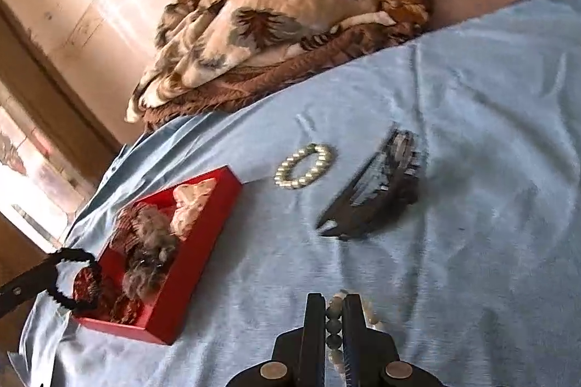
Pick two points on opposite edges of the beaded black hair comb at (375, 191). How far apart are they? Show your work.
Real size: about 5.0 cm
Endpoints: (355, 175), (402, 213)
Size in pixels = sqrt((402 - 355)^2 + (213 - 175)^2) = 60 px
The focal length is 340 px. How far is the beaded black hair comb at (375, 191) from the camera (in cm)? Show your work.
Distance from the camera = focal length * real size / size in pixels = 340 * 5.0 / 60 = 28.3 cm
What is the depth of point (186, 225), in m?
0.380
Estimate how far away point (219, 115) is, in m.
0.704
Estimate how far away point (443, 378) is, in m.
0.167
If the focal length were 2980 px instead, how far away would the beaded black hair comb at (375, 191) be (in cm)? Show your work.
Distance from the camera = focal length * real size / size in pixels = 2980 * 5.0 / 60 = 248.3 cm
